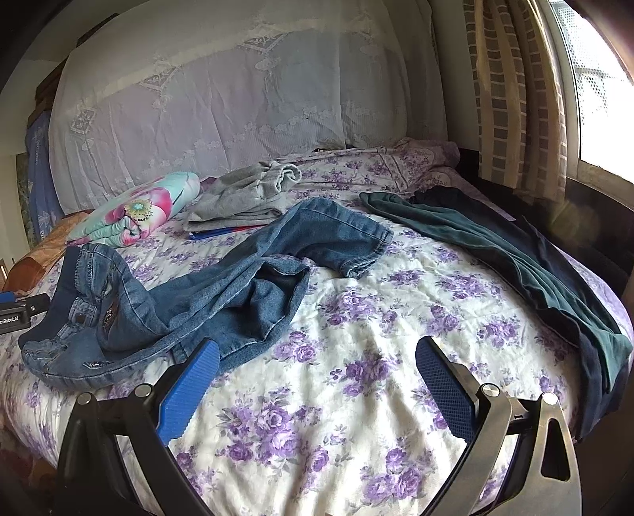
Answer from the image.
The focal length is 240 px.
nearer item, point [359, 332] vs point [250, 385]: point [250, 385]
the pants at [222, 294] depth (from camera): 8.9 inches
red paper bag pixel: not found
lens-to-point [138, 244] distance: 20.1 inches
